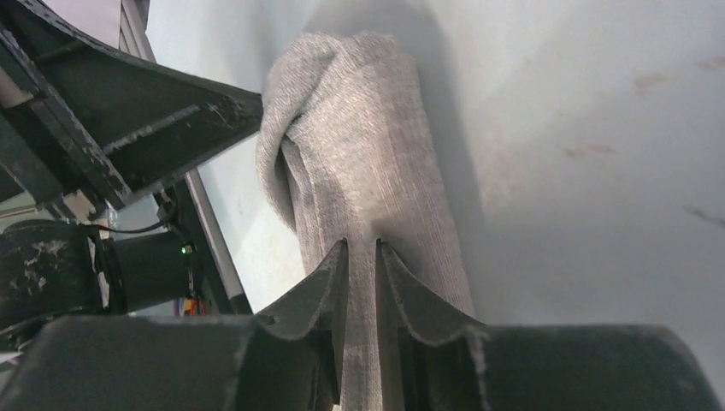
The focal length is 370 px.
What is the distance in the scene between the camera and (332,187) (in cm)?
15.1

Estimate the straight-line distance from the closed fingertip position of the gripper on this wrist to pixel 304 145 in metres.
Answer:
0.048

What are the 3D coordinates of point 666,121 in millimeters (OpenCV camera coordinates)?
(70, -20, 85)

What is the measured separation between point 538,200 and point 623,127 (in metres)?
0.029

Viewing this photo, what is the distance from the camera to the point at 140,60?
0.153m

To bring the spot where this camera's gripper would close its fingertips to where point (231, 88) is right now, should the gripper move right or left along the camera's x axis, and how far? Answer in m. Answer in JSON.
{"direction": "left", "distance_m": 0.063}

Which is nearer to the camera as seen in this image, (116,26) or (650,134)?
(650,134)

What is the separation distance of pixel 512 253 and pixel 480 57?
0.208 feet

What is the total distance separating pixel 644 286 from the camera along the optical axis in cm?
9.3

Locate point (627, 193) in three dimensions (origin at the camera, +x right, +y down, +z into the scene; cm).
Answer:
(6.7, -0.3, 9.3)

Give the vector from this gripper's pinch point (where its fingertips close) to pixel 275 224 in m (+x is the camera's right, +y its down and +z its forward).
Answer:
(-0.055, -0.005, 0.082)

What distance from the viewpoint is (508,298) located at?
4.80 inches

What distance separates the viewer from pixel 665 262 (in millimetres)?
89

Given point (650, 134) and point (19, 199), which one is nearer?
point (650, 134)

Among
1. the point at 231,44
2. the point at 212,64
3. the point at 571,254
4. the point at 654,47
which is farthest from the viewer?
the point at 212,64

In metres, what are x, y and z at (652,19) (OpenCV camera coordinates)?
(0.066, -0.043, 0.084)

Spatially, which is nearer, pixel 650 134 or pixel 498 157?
pixel 650 134

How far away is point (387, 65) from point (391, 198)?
0.044m

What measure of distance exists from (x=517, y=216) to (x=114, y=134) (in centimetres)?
16.1

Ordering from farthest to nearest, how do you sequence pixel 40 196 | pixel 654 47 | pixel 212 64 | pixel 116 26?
1. pixel 116 26
2. pixel 212 64
3. pixel 40 196
4. pixel 654 47

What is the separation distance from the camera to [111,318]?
0.111ft

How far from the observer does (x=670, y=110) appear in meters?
0.084

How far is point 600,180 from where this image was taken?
9.7cm

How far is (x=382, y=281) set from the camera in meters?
0.115

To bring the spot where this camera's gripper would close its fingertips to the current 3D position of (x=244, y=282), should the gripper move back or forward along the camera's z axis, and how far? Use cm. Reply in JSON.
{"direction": "forward", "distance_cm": 13.1}

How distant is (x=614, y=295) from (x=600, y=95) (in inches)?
2.10

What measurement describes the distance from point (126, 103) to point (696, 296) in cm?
20.3
